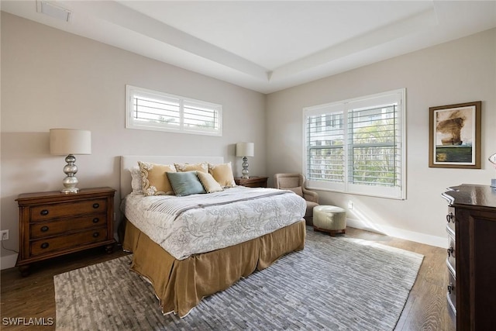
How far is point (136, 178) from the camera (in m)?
2.973
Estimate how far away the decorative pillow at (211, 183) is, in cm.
303.7
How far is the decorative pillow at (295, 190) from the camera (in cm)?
425.4
